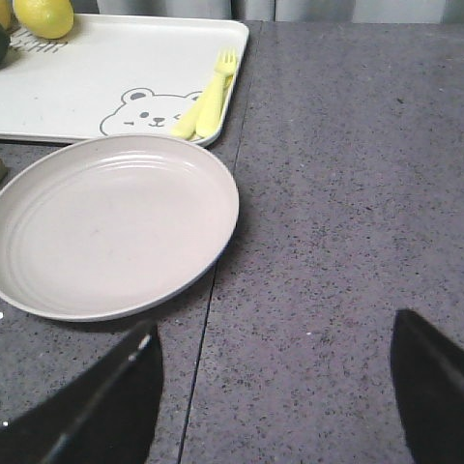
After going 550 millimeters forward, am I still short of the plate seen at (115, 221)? Nope.
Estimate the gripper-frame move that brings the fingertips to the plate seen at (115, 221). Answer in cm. Shift 13.9 centimeters to the left, 7.3 centimeters down and 28.2 centimeters forward.
